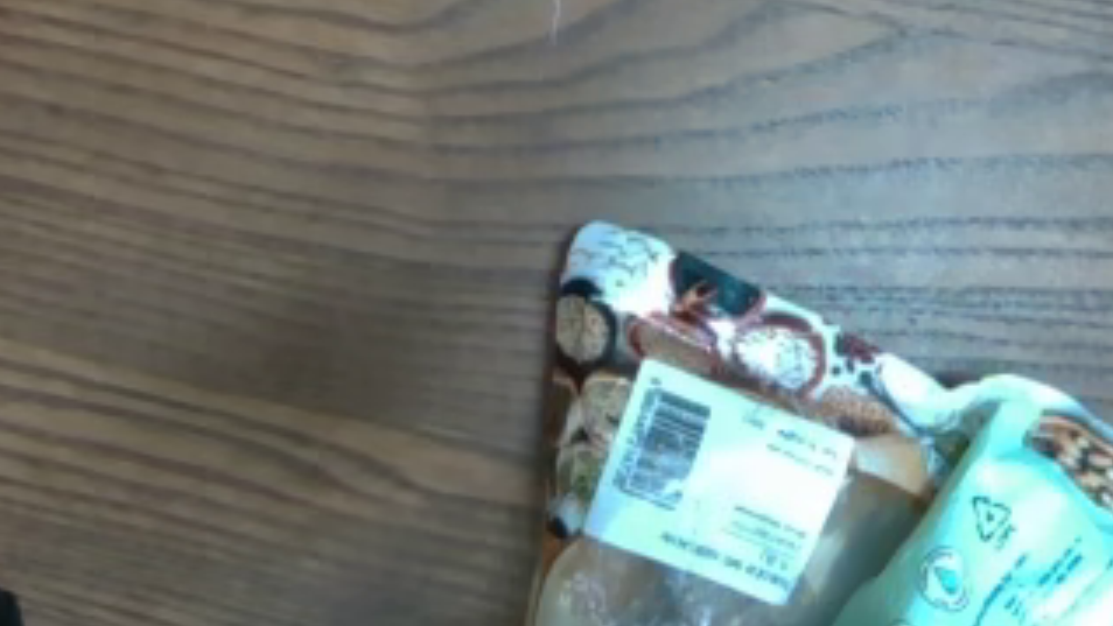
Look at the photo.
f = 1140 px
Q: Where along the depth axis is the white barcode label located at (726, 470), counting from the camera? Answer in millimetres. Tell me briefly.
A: 240 mm, roughly.
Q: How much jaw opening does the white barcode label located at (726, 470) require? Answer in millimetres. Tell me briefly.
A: Probably around 47 mm.
